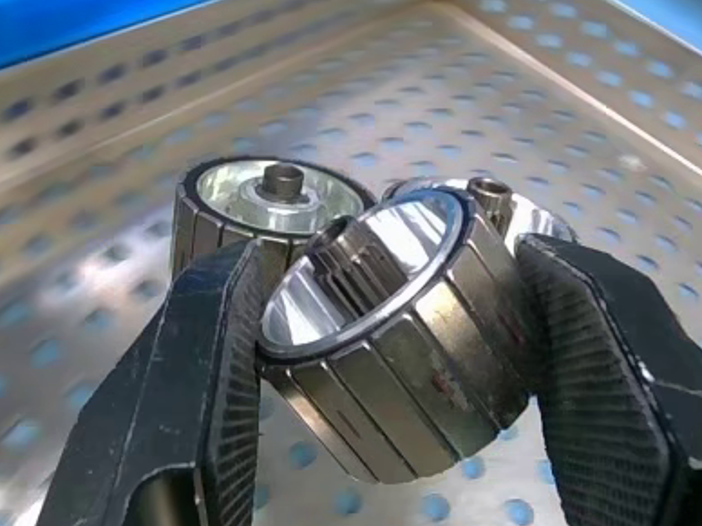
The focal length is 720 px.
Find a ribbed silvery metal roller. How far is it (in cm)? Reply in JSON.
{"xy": [398, 326], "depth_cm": 7.8}
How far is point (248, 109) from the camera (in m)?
0.24
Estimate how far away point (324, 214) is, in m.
0.12
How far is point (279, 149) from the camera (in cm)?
22.7
